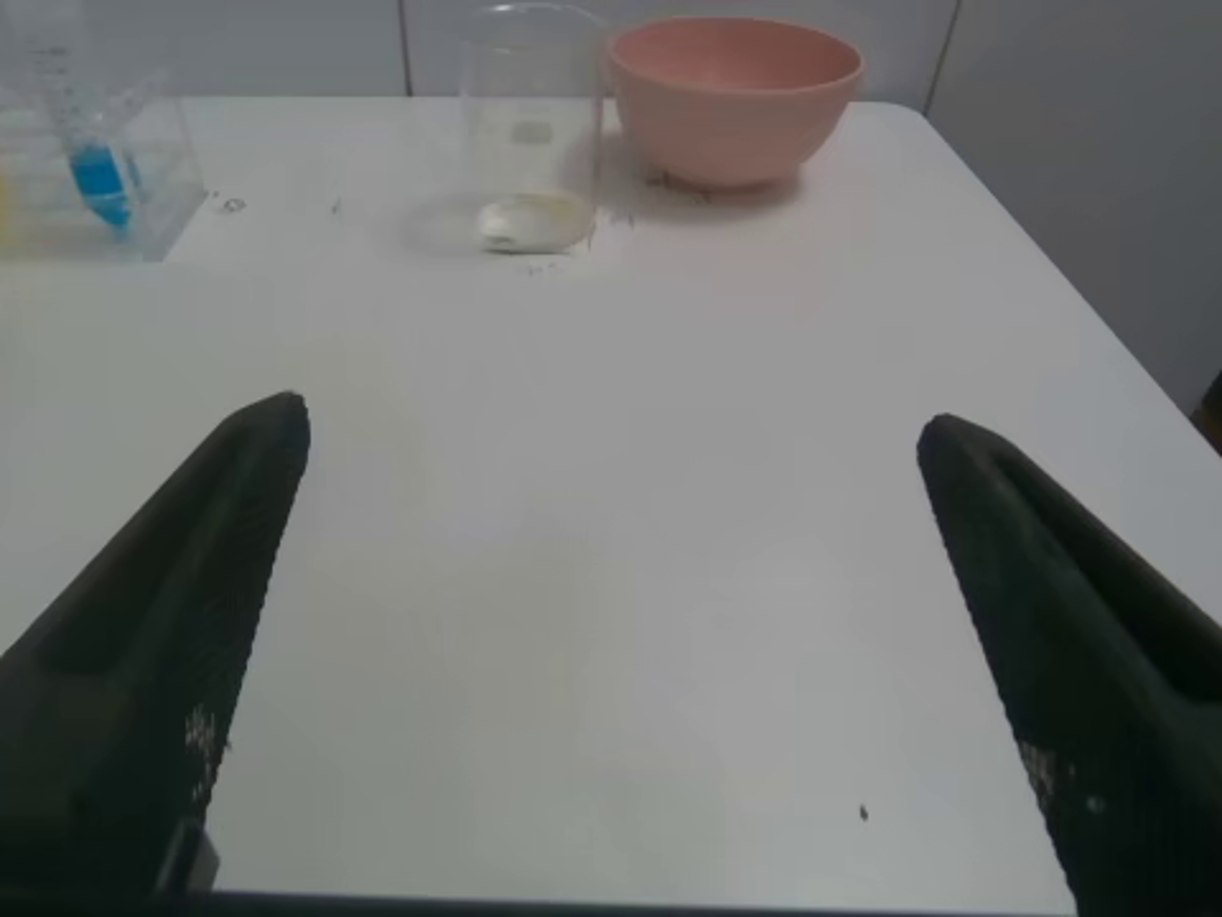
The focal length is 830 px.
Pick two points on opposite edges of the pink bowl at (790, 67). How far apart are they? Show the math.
Real size ≈ 12.3 cm
Opposite edges: (619, 103), (846, 103)
Apparent size = 846 − 619 = 227 px
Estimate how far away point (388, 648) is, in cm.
26.1
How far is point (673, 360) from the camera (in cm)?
37.6
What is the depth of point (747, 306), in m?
0.410
